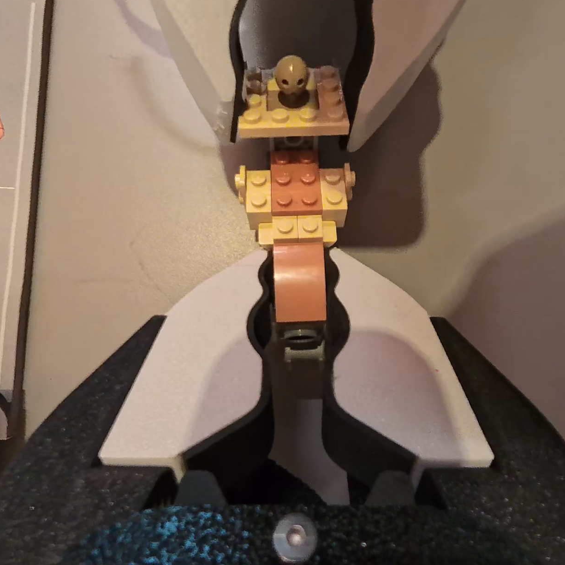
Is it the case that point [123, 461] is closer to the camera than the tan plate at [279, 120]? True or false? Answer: True
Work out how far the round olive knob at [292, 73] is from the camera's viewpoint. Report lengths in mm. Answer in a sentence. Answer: From where the picture was taken, the round olive knob at [292, 73] is about 105 mm away.
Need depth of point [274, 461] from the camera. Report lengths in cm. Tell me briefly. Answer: The depth of point [274, 461] is 15.7 cm.
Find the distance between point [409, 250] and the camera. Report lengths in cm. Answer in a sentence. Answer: In this image, the depth of point [409, 250] is roughly 16.5 cm.
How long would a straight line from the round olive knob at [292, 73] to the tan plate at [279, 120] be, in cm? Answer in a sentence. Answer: The distance separating the round olive knob at [292, 73] and the tan plate at [279, 120] is roughly 1.3 cm.
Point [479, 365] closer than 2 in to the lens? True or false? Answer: False
